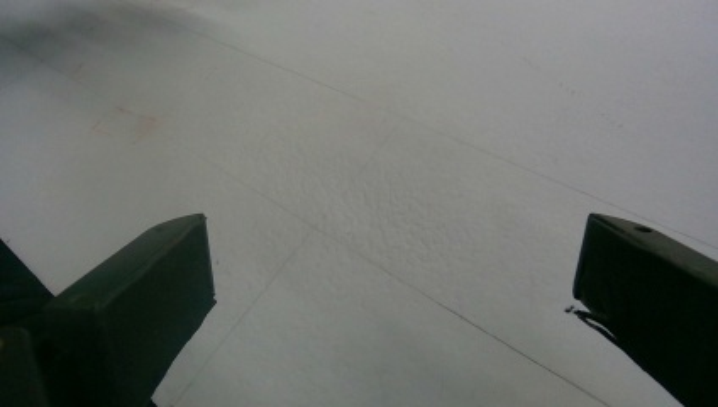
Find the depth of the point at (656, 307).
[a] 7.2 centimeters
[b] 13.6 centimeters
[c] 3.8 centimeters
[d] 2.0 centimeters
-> [a] 7.2 centimeters
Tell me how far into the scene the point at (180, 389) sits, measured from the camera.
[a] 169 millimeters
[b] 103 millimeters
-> [a] 169 millimeters
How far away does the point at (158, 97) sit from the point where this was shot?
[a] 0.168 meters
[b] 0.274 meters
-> [b] 0.274 meters
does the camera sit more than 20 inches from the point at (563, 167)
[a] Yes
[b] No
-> [b] No
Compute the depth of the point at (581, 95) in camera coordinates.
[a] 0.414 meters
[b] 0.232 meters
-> [b] 0.232 meters
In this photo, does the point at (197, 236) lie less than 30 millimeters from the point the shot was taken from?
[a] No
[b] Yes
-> [a] No
